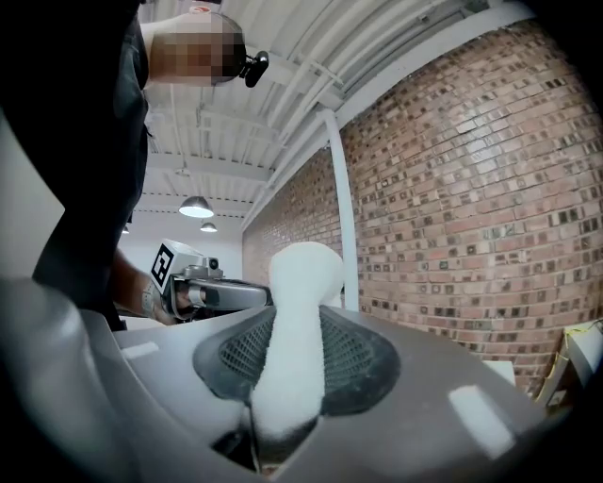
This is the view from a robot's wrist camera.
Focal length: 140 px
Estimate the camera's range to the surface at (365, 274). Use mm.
942 millimetres

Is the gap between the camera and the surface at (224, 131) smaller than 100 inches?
yes

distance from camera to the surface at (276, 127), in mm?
1567 millimetres

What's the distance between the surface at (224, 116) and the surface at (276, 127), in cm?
66.3 centimetres

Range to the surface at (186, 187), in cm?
269.7 centimetres

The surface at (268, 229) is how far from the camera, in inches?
106.7 inches

